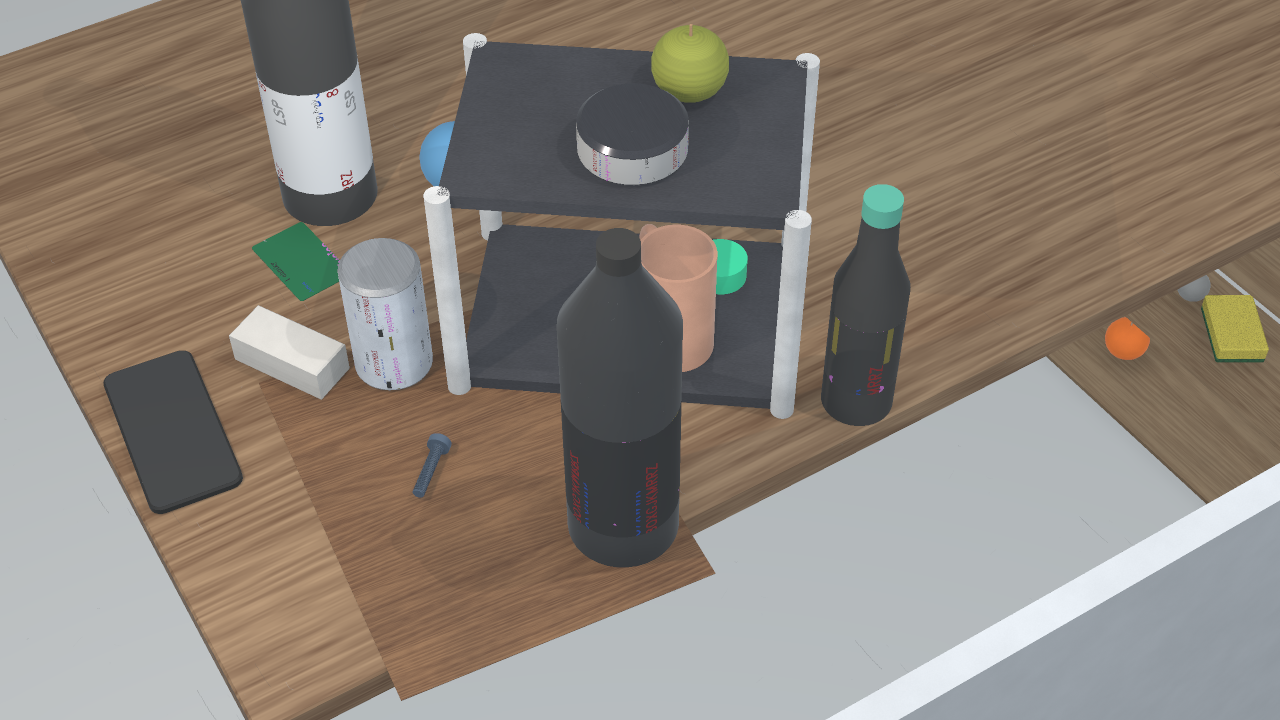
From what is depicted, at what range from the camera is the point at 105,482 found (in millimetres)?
2467

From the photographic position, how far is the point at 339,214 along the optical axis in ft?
5.412

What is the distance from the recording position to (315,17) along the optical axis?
148.6cm

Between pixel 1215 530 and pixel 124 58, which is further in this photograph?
pixel 124 58

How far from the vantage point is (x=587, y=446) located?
130.6 cm

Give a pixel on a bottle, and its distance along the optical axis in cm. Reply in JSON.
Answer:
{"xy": [867, 316], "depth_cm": 140.0}

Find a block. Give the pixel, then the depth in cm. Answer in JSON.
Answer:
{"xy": [289, 352], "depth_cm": 151.1}

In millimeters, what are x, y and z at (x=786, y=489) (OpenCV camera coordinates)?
(198, 175, 2456)

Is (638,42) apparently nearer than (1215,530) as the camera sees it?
No

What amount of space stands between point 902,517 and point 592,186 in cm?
117.5

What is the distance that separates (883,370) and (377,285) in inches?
16.08

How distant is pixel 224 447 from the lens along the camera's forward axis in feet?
4.848

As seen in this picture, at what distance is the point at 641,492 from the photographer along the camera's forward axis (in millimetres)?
1339

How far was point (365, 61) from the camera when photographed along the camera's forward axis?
1.810 m

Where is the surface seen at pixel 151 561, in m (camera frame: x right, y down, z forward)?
(-0.640, 0.264, 2.382)

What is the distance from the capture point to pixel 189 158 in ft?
5.635

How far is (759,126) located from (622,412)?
0.929 ft

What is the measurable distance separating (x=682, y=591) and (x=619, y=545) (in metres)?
0.977

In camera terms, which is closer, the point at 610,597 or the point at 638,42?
the point at 610,597
